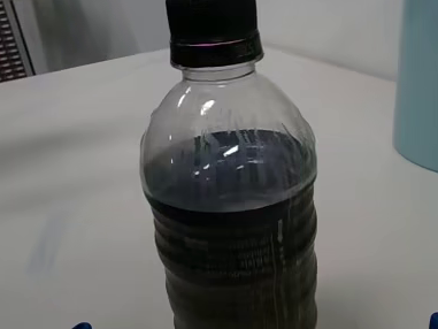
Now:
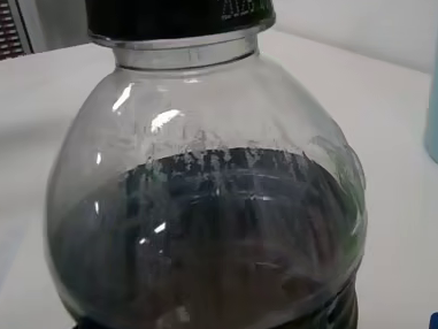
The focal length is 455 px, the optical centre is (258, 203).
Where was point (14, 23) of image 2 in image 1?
[16, 44]
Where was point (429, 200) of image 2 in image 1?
[393, 183]
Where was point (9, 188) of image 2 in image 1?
[50, 183]
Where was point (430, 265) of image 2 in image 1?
[390, 229]
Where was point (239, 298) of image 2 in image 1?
[248, 192]
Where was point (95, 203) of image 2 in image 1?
[175, 148]
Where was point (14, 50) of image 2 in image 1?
[16, 68]
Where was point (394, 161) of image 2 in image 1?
[367, 154]
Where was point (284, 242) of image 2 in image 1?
[269, 165]
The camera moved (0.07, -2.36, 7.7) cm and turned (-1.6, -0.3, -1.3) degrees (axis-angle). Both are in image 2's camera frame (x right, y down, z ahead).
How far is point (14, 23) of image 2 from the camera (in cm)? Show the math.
In image 1: (16, 44)
Lens distortion: small
With the camera's turn undone = (16, 44) rotated by (1.6, 0.3, 1.3) degrees = (20, 25)
Shift in x = 20 - 14 = 6 px, too small to triangulate
Depth by eye ≈ 264.6 cm
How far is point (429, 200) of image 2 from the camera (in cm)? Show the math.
In image 1: (393, 183)
Lens distortion: small
With the camera's turn undone = (393, 183) rotated by (1.6, 0.3, 1.3) degrees = (396, 173)
Shift in x = 396 - 429 = -33 px
Pixels from centre = 396 - 258 = 138 px
Depth = (focal length · move right - pixels from centre · move ahead) / shift = (455 · 0.07 - 138 · 7.7) / (-33) = (31.85 - 1062.6) / (-33) = -1030.75 / (-33) = 31.2 cm
